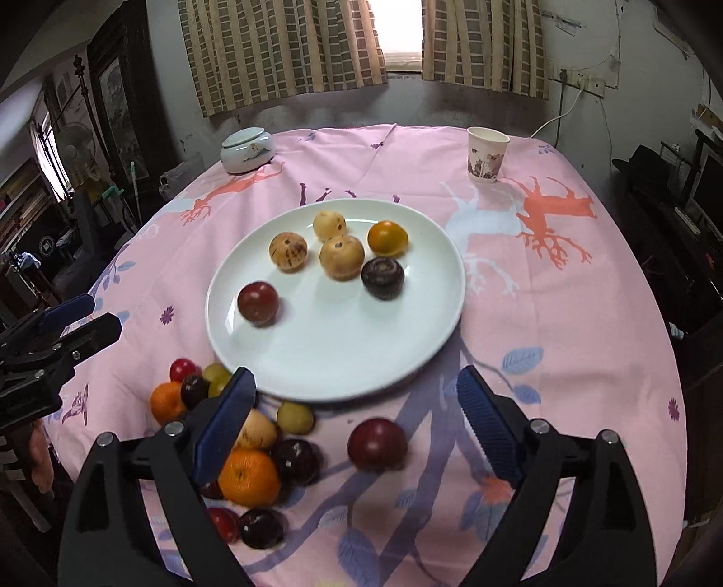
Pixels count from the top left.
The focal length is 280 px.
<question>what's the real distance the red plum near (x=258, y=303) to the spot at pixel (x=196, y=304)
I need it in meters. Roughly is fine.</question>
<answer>about 0.12 meters</answer>
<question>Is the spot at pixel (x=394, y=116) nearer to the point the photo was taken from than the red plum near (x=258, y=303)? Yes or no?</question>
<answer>no</answer>
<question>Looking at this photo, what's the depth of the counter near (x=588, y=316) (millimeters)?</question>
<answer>about 211 millimeters</answer>
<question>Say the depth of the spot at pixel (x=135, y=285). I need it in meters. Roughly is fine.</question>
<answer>about 0.35 meters</answer>
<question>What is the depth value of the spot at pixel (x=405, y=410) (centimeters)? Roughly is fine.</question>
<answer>about 20 centimeters</answer>
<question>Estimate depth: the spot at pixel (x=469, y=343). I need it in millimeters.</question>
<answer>about 227 millimeters</answer>
